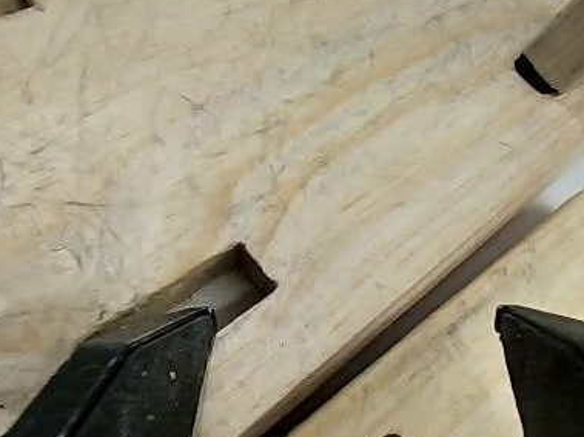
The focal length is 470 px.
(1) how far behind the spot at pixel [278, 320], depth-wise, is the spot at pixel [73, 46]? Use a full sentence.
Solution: Along the depth axis, the spot at pixel [73, 46] lies beyond the spot at pixel [278, 320] by 2.6 cm.
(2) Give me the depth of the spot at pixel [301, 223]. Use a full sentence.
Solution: The camera depth at the spot at pixel [301, 223] is 10.9 cm.
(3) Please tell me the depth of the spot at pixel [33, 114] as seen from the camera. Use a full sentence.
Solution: The z-distance from the camera to the spot at pixel [33, 114] is 11.6 cm.
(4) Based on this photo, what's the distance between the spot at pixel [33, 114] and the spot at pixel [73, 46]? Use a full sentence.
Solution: A string stretched from the spot at pixel [33, 114] to the spot at pixel [73, 46] would measure 2.1 cm.
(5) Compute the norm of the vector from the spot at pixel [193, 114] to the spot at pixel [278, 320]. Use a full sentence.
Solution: The distance separating the spot at pixel [193, 114] and the spot at pixel [278, 320] is roughly 5.3 cm.
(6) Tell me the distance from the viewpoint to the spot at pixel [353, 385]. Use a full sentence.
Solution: As far as I can tell, the spot at pixel [353, 385] is 9.8 cm from the camera.
